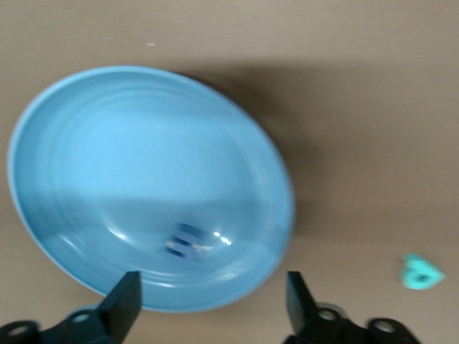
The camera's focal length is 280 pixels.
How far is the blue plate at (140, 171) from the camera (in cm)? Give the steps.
True size ≈ 19.3 cm
Opposite edges: (11, 142), (291, 233)
Size in the image = sqrt((291 - 11)^2 + (233 - 142)^2) = 294 px
Depth = focal length * true size / size in the image = 280 * 19.3 / 294 = 18.4 cm
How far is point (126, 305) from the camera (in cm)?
13.1
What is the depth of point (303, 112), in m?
0.181
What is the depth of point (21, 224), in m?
0.240
